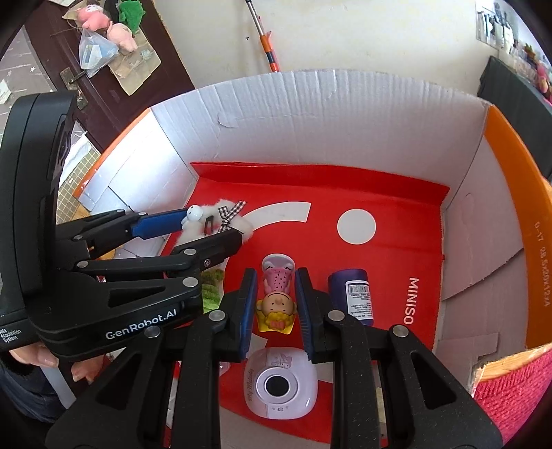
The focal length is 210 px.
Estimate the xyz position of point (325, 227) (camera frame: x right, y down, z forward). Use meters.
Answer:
(0.043, -0.003, 0.165)

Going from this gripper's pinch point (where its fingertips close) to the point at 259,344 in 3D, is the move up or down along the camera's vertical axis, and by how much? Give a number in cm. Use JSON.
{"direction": "down", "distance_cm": 4.2}

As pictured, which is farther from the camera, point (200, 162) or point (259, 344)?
point (200, 162)

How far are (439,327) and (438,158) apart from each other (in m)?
0.122

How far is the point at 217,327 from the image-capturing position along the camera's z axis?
0.229 ft

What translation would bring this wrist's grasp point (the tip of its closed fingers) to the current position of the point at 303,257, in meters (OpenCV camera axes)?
(0.023, -0.016, 0.029)

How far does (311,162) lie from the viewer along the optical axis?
15.9 centimetres

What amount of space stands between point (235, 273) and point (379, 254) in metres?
0.112

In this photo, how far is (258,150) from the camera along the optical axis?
0.543 ft

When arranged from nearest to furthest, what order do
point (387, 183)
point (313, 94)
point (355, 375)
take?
point (355, 375), point (313, 94), point (387, 183)

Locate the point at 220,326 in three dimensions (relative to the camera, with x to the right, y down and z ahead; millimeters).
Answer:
(-19, 35, 71)

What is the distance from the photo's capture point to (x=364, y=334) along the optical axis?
64 millimetres

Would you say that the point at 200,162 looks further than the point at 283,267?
Yes

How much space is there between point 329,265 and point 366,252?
0.097 ft

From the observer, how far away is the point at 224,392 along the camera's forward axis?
117 millimetres

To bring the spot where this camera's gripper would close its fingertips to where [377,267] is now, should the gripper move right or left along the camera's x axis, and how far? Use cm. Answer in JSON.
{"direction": "right", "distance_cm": 7.6}

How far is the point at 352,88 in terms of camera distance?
97 mm

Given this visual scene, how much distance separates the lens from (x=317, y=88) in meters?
0.104

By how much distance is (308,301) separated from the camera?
0.284 feet

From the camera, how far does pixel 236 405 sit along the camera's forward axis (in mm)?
110

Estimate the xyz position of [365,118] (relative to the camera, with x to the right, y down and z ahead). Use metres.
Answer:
(0.060, -0.072, 0.112)

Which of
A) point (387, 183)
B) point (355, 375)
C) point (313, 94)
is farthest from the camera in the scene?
point (387, 183)

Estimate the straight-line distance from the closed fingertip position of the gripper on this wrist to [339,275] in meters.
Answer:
0.044

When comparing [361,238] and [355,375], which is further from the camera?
[361,238]

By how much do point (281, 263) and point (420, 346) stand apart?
8.6 centimetres

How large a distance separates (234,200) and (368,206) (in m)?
0.122
